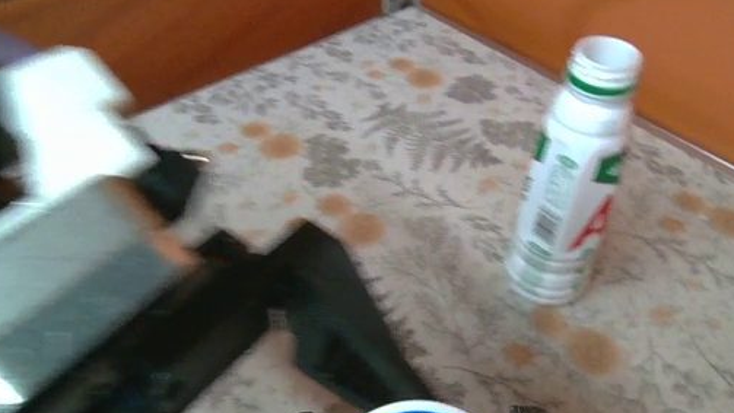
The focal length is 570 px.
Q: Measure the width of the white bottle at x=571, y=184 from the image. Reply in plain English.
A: The white bottle at x=571, y=184 is roughly 0.052 metres across.
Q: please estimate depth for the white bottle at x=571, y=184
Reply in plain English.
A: Looking through the camera, the white bottle at x=571, y=184 is about 0.349 metres away.
